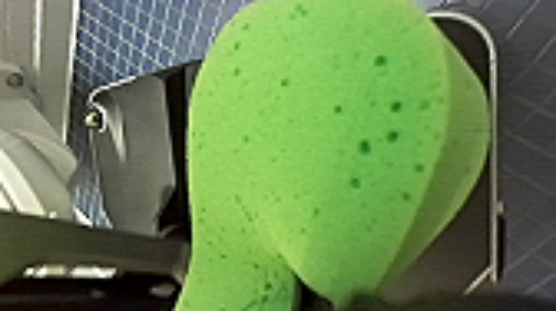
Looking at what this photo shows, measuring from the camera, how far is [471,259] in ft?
1.095

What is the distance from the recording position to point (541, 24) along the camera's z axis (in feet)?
1.404

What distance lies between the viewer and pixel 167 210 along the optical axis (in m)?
0.469

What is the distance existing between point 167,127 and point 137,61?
455 millimetres

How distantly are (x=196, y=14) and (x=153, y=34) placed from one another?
0.508 ft

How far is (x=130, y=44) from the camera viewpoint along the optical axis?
0.811 meters

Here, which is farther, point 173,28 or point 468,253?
point 173,28

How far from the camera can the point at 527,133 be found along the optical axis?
0.474 meters

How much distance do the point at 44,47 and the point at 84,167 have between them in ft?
1.411

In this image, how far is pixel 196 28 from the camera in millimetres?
697

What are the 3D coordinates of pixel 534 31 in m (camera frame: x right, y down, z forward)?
(0.400, -0.192, 0.433)

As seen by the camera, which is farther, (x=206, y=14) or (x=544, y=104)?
(x=206, y=14)

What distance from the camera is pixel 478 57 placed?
0.967 feet

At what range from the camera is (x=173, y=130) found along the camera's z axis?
0.486 m

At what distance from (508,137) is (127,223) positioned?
0.692m

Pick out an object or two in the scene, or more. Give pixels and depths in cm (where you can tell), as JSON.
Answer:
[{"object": "blue floor", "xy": [120, 38], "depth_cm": 82.2}, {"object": "sponge", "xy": [332, 150]}]

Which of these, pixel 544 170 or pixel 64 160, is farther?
pixel 64 160

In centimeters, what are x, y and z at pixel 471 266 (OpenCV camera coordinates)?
(23.5, 12.7, 33.5)
